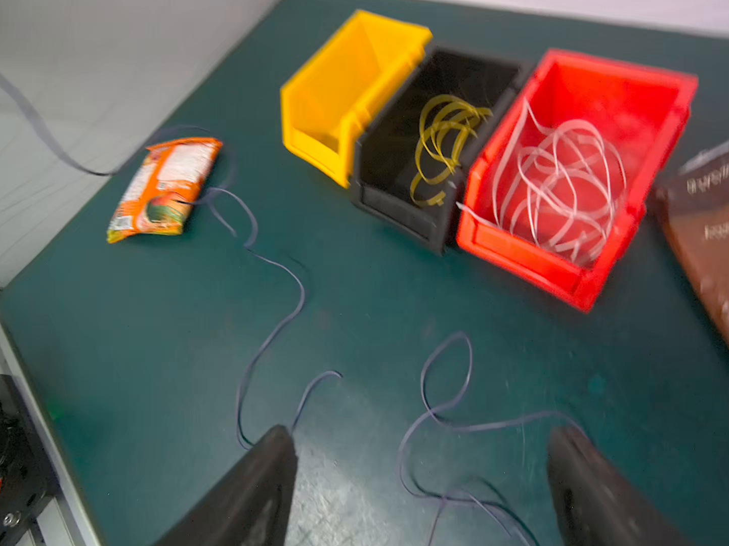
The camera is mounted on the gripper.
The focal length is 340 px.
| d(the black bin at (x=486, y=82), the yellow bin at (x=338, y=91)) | 187 mm |
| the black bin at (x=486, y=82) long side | 191 mm |
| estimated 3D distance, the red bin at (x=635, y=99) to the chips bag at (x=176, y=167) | 570 mm |
